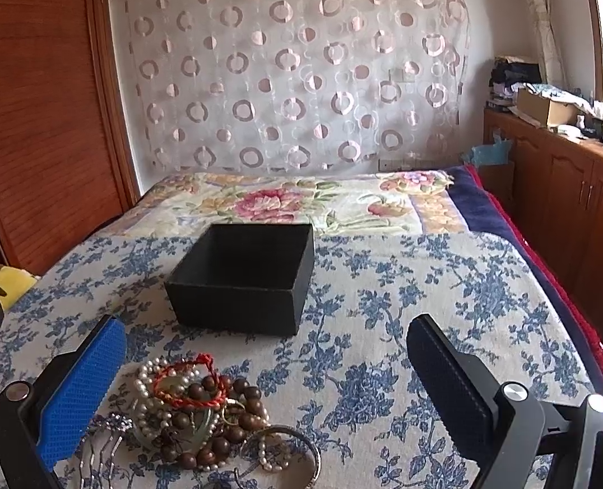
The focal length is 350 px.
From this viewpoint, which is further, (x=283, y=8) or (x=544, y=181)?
(x=283, y=8)

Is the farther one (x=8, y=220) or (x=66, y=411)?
(x=8, y=220)

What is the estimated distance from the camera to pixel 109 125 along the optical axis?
49.56 inches

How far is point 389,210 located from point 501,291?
898 mm

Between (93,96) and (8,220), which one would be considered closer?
(8,220)

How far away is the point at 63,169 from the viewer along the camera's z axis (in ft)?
3.33

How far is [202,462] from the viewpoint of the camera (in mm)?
200

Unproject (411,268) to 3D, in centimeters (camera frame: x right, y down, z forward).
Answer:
(13.2, 3.0, 39.8)

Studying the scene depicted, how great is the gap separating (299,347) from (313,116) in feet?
6.57

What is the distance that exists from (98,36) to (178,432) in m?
1.55

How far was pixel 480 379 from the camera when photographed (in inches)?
2.90

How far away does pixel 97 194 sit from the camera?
1227 millimetres

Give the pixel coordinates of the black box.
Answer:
(244, 280)

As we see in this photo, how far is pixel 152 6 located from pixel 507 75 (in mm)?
2336

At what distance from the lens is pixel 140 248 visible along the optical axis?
492 mm

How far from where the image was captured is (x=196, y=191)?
57.20 inches

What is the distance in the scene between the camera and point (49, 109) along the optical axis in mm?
902

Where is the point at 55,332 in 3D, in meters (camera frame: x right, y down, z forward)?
(-0.287, 0.110, 0.325)
